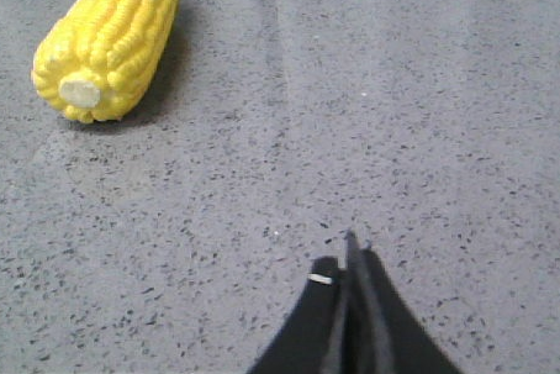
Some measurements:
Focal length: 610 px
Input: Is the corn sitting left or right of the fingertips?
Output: left
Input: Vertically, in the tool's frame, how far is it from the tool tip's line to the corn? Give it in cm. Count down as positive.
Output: -0.7
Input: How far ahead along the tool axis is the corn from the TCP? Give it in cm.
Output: 16.3
